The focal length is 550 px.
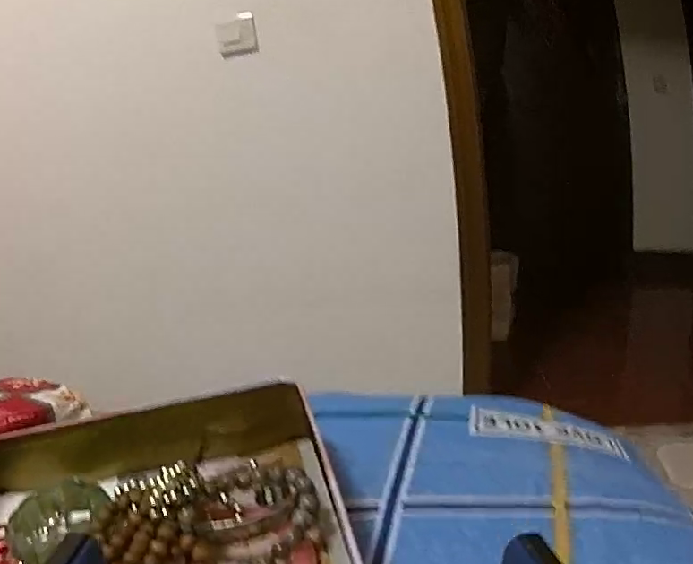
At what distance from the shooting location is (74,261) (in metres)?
1.329

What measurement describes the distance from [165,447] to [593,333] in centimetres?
202.0

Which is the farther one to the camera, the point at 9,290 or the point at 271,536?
the point at 9,290

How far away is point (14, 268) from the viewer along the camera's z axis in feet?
4.427

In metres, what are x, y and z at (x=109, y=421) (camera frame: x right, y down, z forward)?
(-0.126, 0.071, 0.266)

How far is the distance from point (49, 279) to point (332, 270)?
776 mm

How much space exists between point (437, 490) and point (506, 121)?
2.594 meters

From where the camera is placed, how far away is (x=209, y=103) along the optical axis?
3.947ft

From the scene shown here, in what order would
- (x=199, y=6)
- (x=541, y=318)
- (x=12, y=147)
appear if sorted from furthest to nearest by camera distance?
(x=541, y=318)
(x=12, y=147)
(x=199, y=6)

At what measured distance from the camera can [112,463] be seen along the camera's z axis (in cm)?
27.3

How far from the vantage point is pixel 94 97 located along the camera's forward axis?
121.6 centimetres

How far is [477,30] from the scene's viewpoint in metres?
2.462

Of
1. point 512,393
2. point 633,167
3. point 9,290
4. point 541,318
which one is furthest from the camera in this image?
point 633,167

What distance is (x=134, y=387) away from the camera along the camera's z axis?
141.8 centimetres

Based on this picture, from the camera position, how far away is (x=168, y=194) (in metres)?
1.266

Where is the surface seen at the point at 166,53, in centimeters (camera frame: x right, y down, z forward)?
(-40.5, -56.0, 118.0)

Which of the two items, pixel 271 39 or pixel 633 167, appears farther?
pixel 633 167

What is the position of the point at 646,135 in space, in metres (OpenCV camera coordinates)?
(1.575, -0.836, 2.527)

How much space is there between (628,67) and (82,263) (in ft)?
8.712

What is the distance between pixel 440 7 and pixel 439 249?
0.555m

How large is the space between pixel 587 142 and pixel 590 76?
346 millimetres

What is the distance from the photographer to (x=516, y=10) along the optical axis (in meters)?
2.418

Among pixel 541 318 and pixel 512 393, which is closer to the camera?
pixel 512 393
